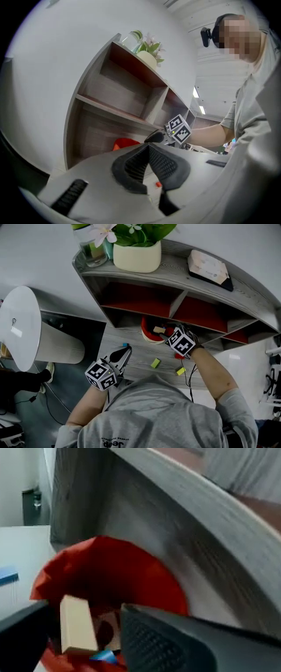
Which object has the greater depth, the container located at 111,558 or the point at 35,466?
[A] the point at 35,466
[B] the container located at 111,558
A

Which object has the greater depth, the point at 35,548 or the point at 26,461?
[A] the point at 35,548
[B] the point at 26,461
B

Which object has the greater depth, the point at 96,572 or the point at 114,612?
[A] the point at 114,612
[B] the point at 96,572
A

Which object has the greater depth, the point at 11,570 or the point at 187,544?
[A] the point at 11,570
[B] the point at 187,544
A

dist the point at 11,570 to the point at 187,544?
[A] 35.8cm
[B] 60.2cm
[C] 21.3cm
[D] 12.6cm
A

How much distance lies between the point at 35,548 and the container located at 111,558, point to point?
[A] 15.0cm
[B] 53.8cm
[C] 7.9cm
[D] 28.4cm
D

